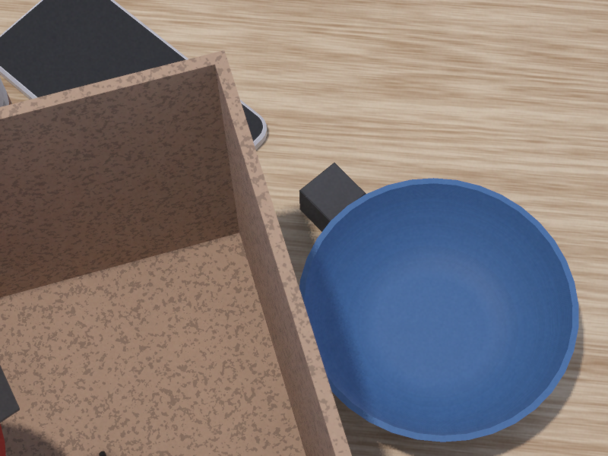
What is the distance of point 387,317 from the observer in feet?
2.016

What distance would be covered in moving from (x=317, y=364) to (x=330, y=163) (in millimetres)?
239

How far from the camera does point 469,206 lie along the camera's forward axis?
2.013ft

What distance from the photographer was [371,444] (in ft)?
1.942

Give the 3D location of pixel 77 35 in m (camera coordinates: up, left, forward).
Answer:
(0.109, 0.128, 0.681)

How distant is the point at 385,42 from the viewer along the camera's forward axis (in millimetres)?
686

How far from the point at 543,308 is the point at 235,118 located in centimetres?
21.0

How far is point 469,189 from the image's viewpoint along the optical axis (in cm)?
60.7

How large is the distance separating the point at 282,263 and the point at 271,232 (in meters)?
0.013

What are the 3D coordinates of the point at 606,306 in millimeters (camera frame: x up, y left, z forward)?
(-40, -155, 620)

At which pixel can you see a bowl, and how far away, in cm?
(440, 309), 61.6 cm

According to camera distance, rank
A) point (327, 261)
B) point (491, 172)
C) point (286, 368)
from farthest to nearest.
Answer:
point (491, 172), point (327, 261), point (286, 368)

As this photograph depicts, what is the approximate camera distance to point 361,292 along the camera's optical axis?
617mm

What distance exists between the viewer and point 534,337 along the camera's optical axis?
0.598 meters

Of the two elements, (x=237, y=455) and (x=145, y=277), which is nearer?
(x=237, y=455)

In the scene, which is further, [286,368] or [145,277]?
[145,277]

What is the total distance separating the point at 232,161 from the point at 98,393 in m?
0.148

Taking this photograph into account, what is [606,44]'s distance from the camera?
0.685 metres
